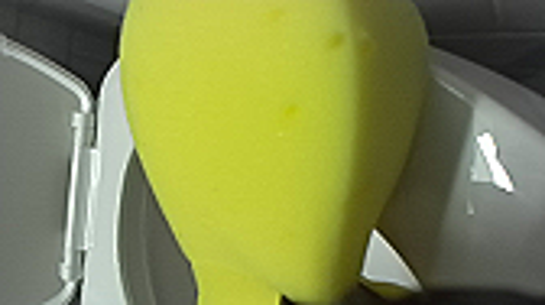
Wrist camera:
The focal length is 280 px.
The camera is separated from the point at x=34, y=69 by 330 mm.
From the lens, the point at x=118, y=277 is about 311 mm away.
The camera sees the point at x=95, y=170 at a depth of 345 mm.
